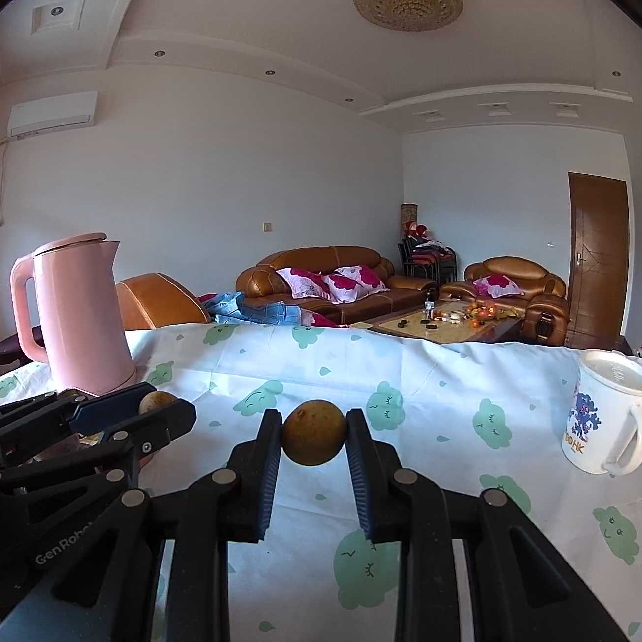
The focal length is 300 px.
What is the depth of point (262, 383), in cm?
37.1
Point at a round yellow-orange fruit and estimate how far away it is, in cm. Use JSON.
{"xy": [313, 431], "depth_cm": 10.6}
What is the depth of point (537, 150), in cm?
251.9
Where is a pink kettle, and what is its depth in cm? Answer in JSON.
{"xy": [86, 353], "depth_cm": 32.1}
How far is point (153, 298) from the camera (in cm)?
126.7
